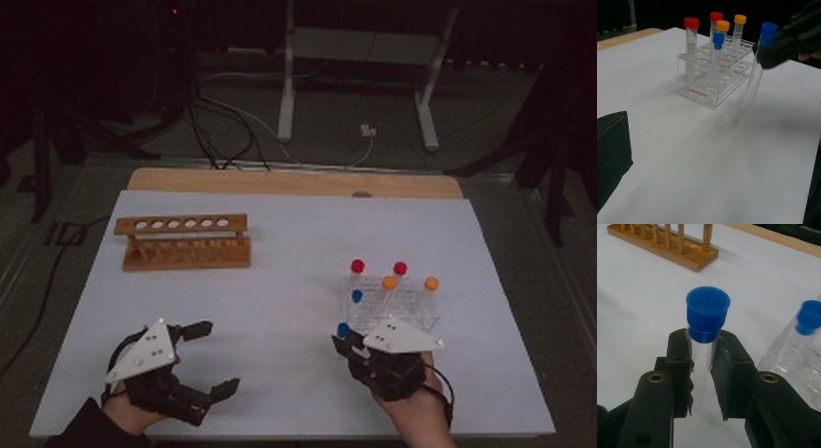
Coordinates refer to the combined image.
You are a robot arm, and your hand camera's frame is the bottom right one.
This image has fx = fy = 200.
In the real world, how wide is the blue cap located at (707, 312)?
A gripper closing on the blue cap located at (707, 312) needs an opening of about 12 mm.

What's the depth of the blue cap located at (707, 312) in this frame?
The blue cap located at (707, 312) lies at roughly 61 mm from the camera.

